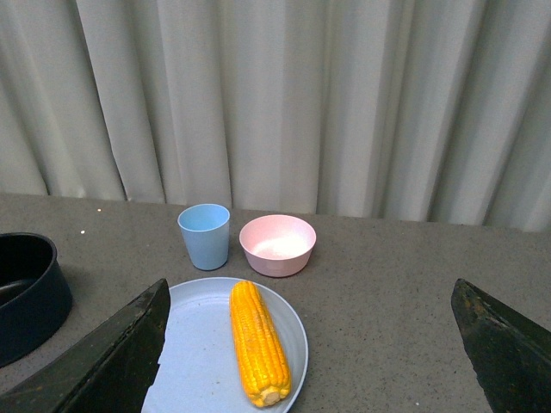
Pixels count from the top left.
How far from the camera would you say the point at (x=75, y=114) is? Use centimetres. 62.7
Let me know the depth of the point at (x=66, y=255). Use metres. 0.571
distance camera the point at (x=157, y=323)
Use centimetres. 8.9
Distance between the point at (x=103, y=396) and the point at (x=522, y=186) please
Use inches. 29.2
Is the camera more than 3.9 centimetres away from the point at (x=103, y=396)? yes
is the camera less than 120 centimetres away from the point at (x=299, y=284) yes
